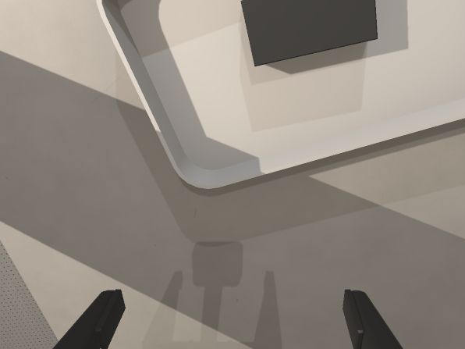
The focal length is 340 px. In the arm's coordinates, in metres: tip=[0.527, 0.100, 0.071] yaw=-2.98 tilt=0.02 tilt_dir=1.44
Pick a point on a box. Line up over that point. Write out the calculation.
Box: pixel (311, 18)
Going straight down, the gripper lands at: (249, 131)
Error right in the picture ≈ 0.038 m
Error up in the picture ≈ 0.075 m
Picture right, in the arm's axes = (cos(yaw), sin(yaw)) = (cos(-2.98), sin(-2.98)) = (-0.987, -0.161)
Picture up, in the arm's axes = (-sin(yaw), cos(yaw)) = (0.161, -0.987)
Move = error right * picture right + error up * picture up = 0.038 * (-0.987, -0.161) + 0.075 * (0.161, -0.987) = (-0.025, -0.080) m
Target = tip + move = (0.527, 0.100) + (-0.025, -0.080) = (0.502, 0.020) m
Length of the move = sqrt((-0.025)^2 + (-0.080)^2) = 0.084 m
Lined up before moving (within 0.02 m)? 0.084 >= 0.02, so no
